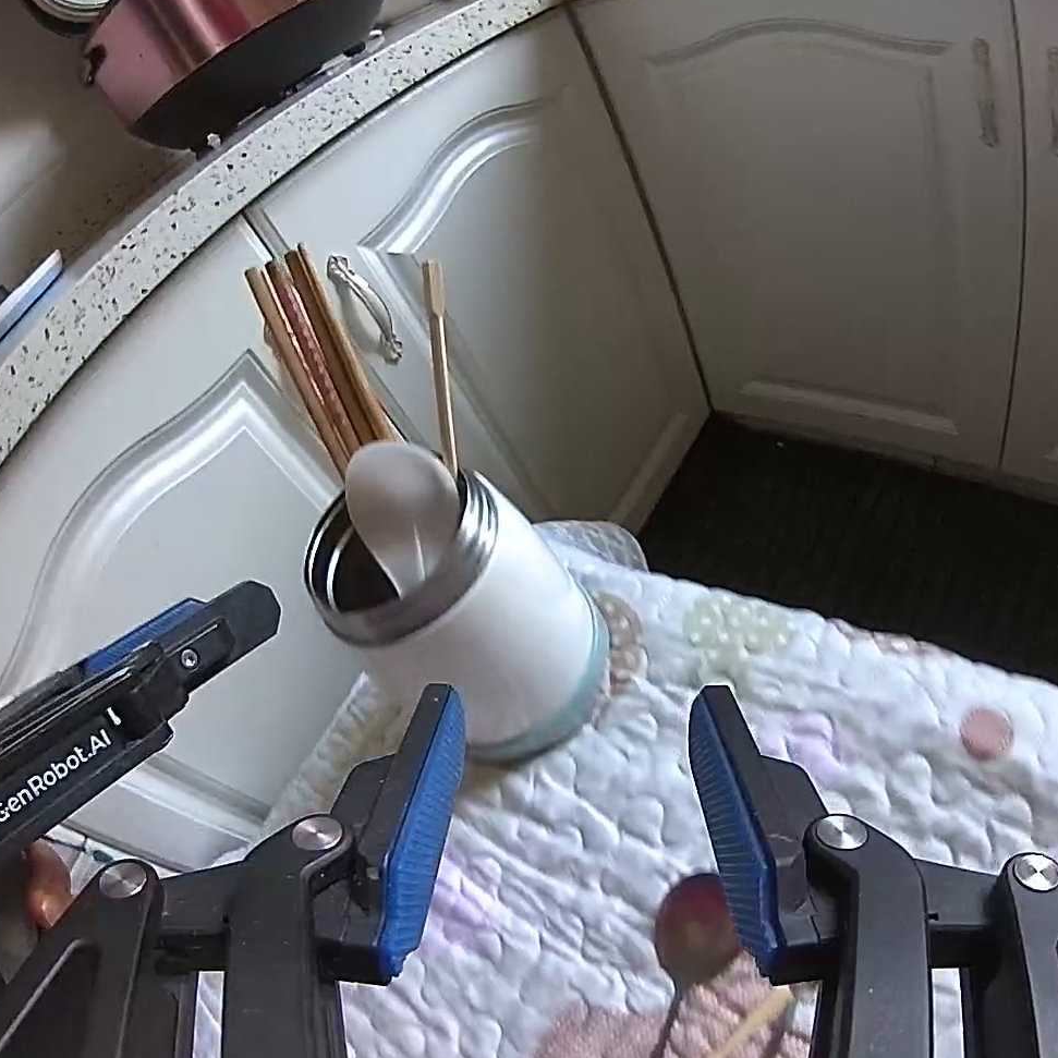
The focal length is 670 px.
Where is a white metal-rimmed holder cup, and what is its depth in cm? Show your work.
Position in the image: (502, 624)
Opposite edges: (373, 681), (544, 542)
Apparent size = sqrt((544 - 373)^2 + (681 - 542)^2) = 220 px
Physical size ≈ 9.2 cm
Distance from the camera = focal length * physical size / apparent size = 670 * 9.2 / 220 = 28.0 cm
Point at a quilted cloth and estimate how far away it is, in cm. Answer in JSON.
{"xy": [956, 742], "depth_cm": 23.7}
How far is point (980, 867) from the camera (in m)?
0.207
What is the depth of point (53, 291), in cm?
38.6
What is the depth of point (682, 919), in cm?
23.4
